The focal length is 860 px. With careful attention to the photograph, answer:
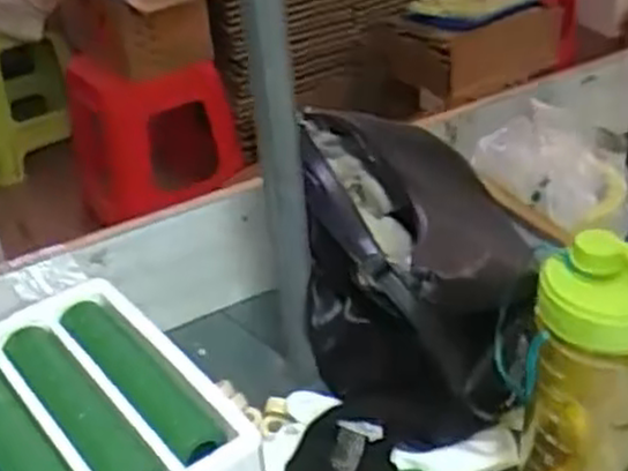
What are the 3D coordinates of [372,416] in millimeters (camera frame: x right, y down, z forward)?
(46, 142, 678)

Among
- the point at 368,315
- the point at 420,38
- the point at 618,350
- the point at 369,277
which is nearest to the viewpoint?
the point at 618,350

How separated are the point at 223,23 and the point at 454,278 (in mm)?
1450

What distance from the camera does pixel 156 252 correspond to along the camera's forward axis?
0.817 m

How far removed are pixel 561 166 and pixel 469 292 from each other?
0.691 ft

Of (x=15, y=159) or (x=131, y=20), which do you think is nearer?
(x=131, y=20)

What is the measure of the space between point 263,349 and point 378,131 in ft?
0.778

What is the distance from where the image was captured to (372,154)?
2.489 ft

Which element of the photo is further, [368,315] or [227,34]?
[227,34]

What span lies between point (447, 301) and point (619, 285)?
12.4 centimetres

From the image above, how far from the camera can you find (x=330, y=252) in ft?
2.208

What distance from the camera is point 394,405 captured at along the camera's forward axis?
0.678 meters

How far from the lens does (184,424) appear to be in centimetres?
62.5

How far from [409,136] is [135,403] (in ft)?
1.065

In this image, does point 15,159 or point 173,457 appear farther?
point 15,159

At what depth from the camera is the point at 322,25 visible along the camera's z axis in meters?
2.041

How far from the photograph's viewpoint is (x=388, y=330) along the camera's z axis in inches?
26.91

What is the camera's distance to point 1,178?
2.298 m

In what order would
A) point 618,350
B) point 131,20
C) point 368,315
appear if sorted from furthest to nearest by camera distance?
point 131,20, point 368,315, point 618,350

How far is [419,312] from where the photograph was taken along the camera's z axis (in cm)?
58.6

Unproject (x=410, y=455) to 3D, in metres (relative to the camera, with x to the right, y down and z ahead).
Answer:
(0.075, 0.170, 0.664)

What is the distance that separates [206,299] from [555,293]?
1.353 feet

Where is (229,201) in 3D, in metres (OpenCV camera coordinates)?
(-0.081, -0.033, 0.829)
